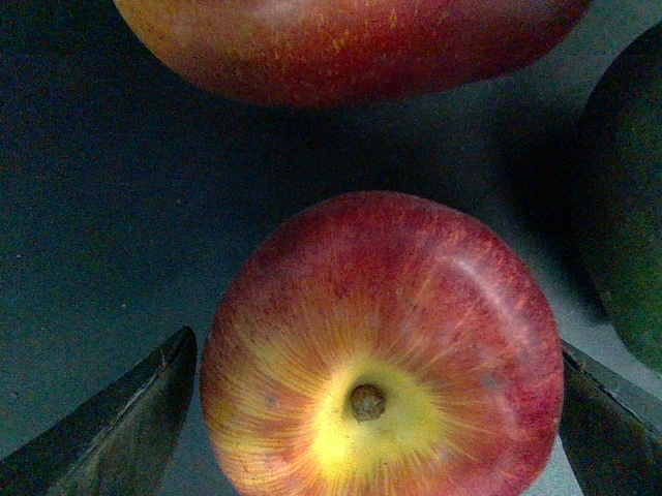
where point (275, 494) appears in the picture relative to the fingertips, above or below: Below.
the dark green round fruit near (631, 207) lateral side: Right.
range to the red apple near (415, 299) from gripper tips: 0.036 m.
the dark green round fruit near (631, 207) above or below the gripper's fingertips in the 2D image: Above.
